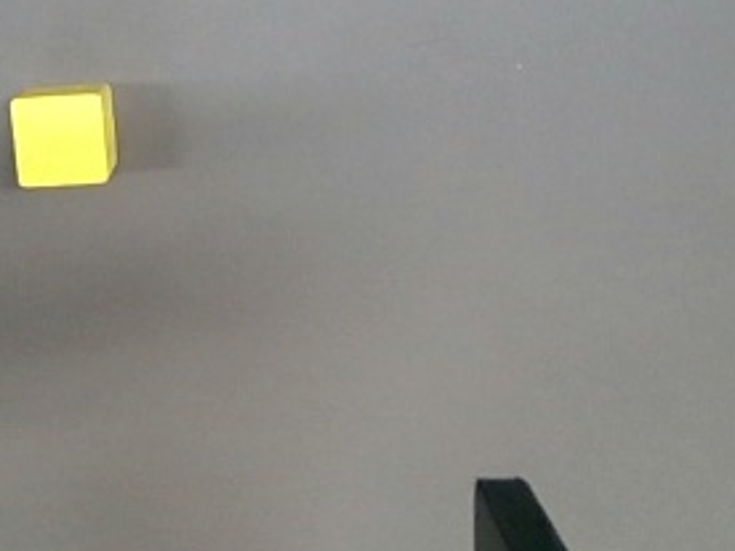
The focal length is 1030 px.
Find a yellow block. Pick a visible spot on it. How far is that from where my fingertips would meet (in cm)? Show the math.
Where the fingertips would meet: pixel (173, 501), depth ≈ 16.4 cm
Yellow block: pixel (65, 123), depth ≈ 55.0 cm
Ahead = object depth - fingertip depth = 55.0 - 16.4 = 38.6 cm
Right of the fingertips ≈ -8.3 cm
Down from the fingertips ≈ -6.1 cm
Straight-line distance = √(ahead² + right² + down²) = √(38.6² + (-8.3)² + (-6.1)²) = 40.0 cm
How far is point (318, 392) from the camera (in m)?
0.627
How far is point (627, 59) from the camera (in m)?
0.585
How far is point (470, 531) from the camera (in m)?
0.639
